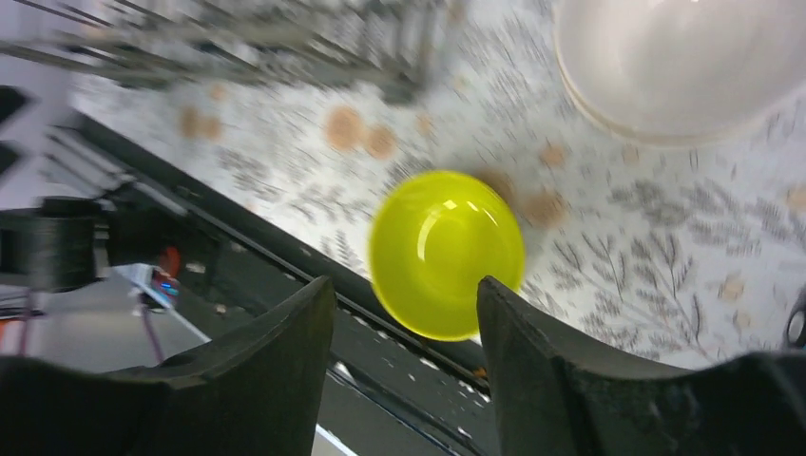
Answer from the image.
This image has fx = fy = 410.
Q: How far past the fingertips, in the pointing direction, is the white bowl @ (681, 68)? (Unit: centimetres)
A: 14.7 centimetres
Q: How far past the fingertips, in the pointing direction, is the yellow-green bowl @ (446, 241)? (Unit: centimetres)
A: 11.8 centimetres
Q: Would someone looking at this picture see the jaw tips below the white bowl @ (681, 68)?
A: yes
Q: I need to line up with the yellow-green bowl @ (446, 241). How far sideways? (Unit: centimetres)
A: 3.1 centimetres to the right
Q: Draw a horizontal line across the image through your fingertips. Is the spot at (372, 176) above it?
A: yes
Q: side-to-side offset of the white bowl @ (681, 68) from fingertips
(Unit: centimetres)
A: 16.3 centimetres to the right
